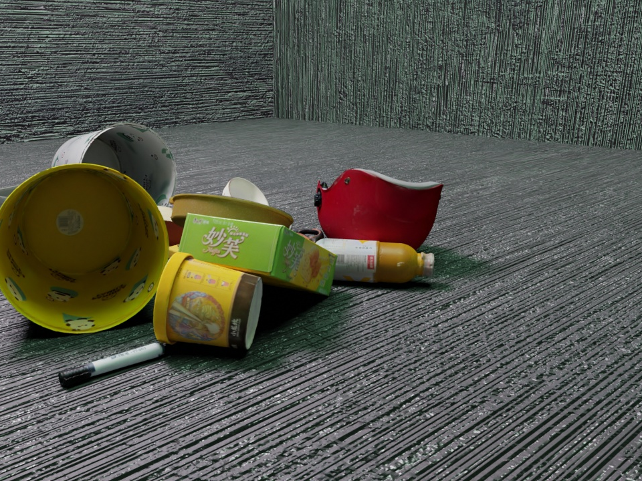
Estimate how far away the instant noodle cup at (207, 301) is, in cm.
78.0
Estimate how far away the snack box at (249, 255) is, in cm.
89.6
